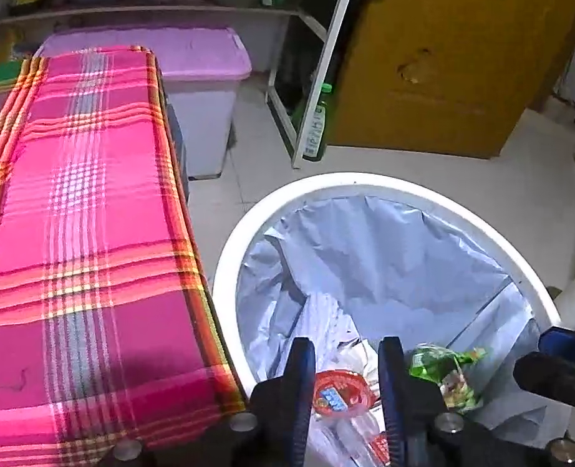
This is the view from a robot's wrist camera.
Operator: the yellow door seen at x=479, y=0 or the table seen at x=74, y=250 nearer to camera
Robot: the table
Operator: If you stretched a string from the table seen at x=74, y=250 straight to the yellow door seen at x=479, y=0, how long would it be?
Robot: 1.238 m
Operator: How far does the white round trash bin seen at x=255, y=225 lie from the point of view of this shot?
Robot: 0.231 m
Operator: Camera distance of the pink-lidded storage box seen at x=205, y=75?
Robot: 0.756 m
